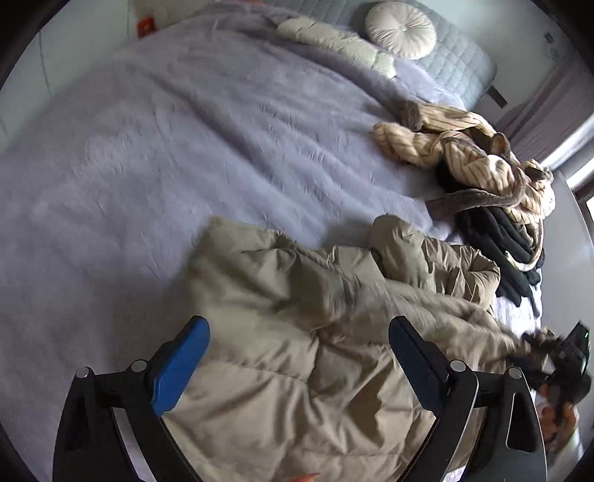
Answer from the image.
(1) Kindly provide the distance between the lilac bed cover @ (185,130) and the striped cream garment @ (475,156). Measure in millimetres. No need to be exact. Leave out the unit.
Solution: 562
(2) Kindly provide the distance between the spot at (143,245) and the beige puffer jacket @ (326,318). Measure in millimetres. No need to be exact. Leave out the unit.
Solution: 225
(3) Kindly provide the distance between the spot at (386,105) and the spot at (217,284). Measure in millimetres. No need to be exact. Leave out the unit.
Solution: 677
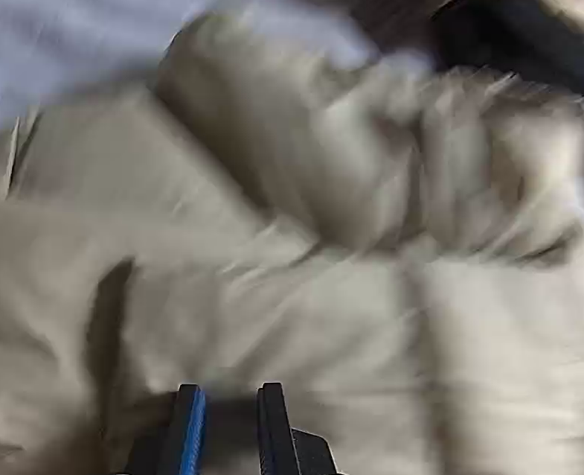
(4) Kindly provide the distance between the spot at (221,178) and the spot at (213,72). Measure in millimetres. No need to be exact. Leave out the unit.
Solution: 54
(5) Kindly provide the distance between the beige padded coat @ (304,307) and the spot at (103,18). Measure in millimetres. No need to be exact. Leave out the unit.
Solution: 240
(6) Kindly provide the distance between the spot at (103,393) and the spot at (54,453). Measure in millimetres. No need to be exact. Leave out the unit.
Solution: 24
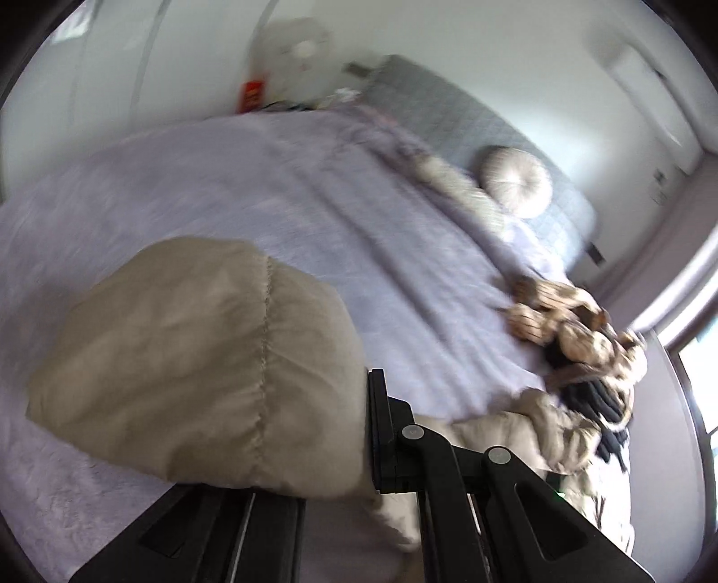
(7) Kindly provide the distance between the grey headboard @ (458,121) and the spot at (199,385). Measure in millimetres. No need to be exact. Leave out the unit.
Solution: 1597
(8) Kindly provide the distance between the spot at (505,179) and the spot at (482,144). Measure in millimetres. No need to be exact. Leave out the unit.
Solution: 242
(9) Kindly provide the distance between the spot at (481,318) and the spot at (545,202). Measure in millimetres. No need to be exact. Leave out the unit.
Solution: 1129
